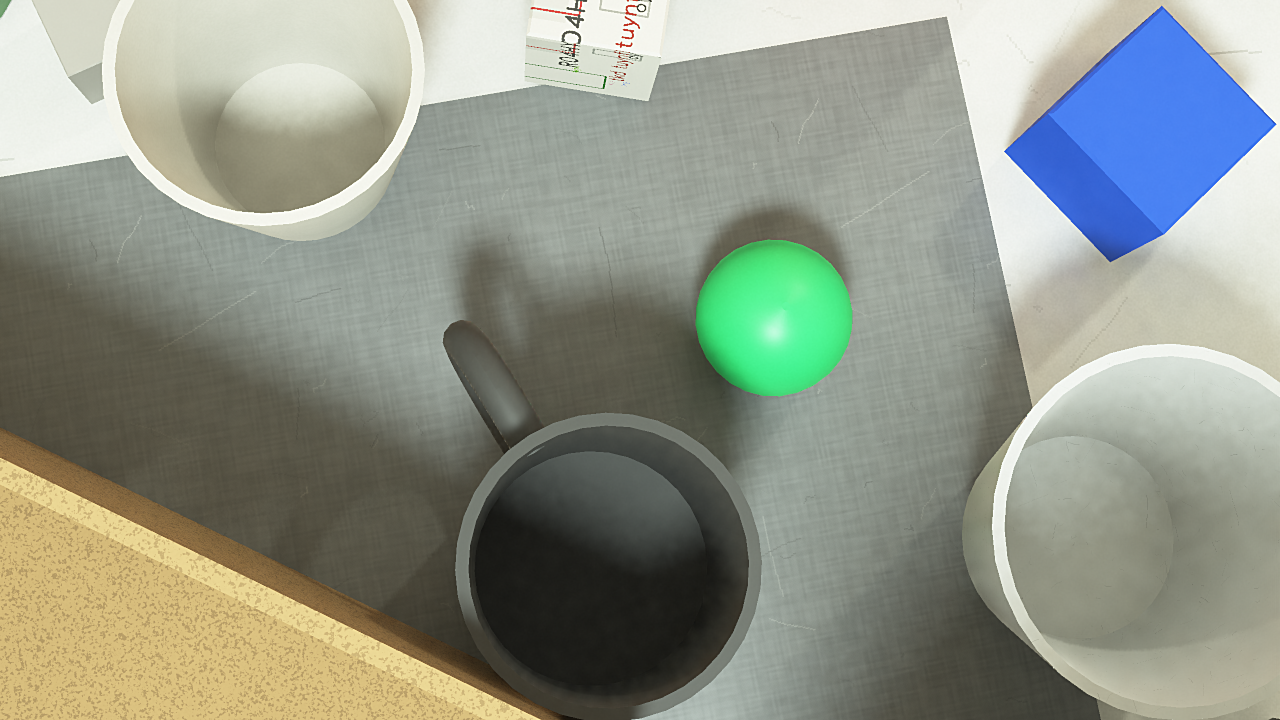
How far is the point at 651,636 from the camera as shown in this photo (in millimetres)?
493

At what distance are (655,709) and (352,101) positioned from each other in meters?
0.20

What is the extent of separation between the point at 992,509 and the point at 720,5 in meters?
0.18

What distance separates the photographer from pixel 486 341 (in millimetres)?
431

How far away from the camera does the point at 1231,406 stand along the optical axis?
0.45 metres

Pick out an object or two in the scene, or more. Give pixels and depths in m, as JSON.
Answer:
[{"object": "cup", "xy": [266, 105], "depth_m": 0.502}, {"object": "block", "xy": [1140, 137], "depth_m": 0.479}]

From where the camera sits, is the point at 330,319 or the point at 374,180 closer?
the point at 374,180

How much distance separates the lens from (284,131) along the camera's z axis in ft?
1.65

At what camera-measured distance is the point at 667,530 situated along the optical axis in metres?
0.50

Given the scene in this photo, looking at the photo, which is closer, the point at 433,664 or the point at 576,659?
the point at 433,664

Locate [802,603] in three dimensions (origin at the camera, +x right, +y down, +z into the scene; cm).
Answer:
(4.6, 6.8, 50.1)

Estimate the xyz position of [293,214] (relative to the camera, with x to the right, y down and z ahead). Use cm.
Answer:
(-8.2, -3.4, 42.3)

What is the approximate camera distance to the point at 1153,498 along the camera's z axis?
1.666 feet

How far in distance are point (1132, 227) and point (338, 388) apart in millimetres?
224

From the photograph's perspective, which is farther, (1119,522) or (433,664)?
(1119,522)

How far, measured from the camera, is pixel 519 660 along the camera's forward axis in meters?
0.49

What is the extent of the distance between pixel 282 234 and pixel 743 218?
0.434ft

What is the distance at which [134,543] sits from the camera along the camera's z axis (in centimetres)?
37.2
